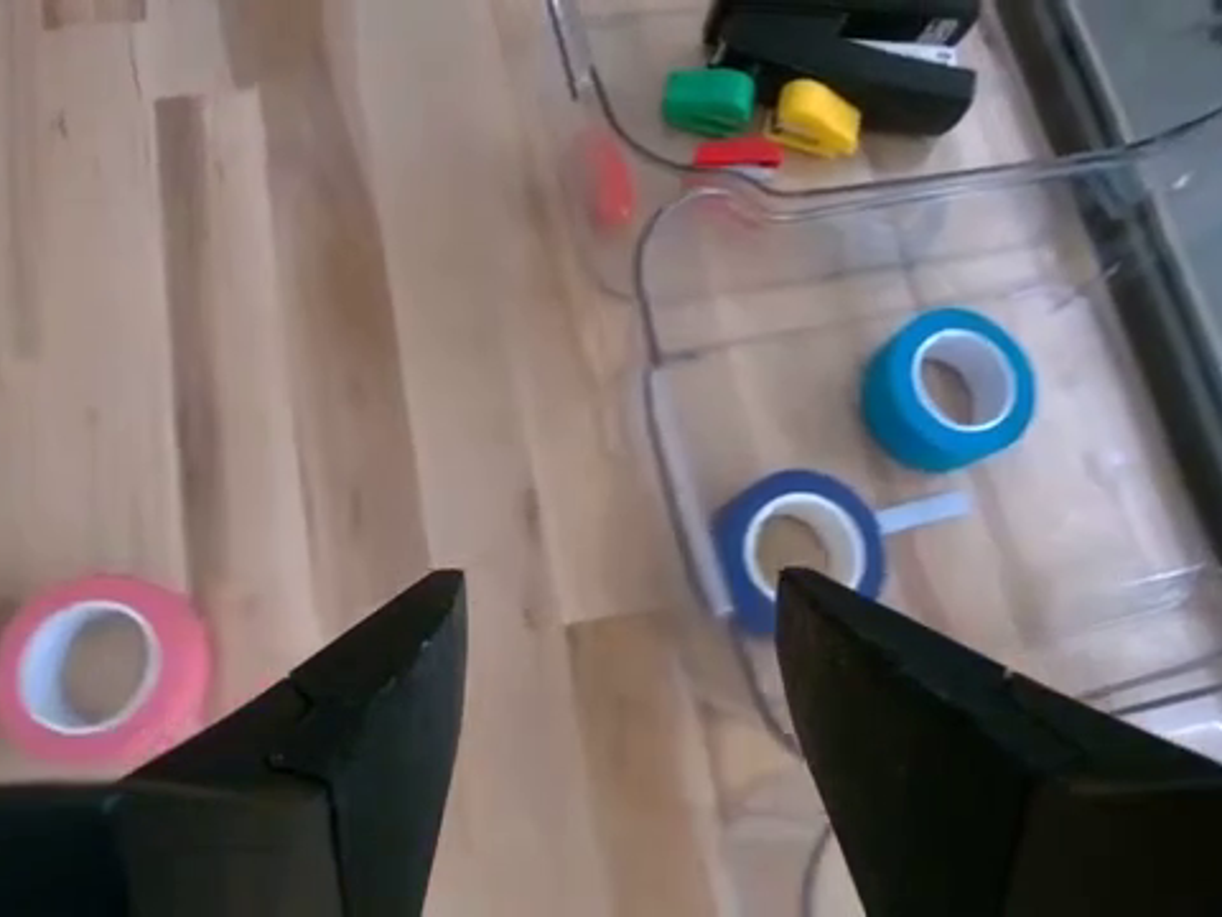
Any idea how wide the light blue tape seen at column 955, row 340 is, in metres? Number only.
0.07
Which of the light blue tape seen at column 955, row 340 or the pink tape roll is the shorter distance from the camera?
pink tape roll
